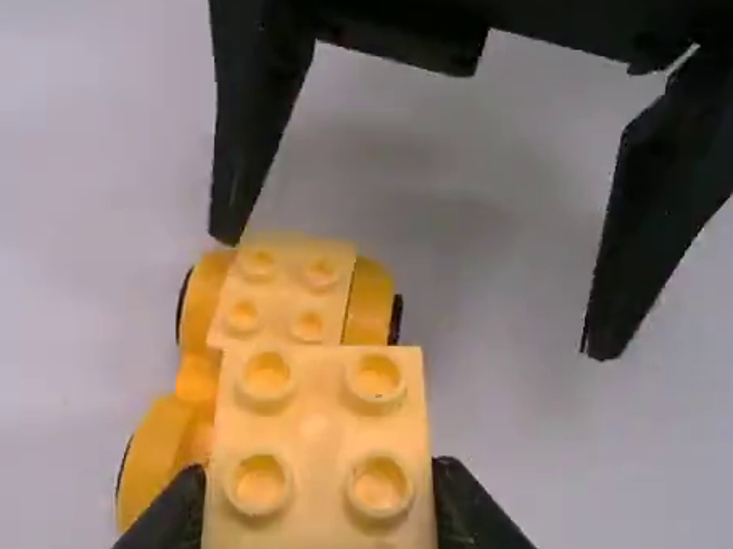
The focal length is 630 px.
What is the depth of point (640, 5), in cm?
13.6
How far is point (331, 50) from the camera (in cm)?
28.3
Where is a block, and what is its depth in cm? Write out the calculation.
Location: (321, 532)
Opposite edges: (207, 495), (430, 495)
Apparent size = 430 - 207 = 223 px
Actual size ~ 3.0 cm
Distance from the camera = focal length * actual size / apparent size = 630 * 3.0 / 223 = 8.5 cm
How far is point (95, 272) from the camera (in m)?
0.21
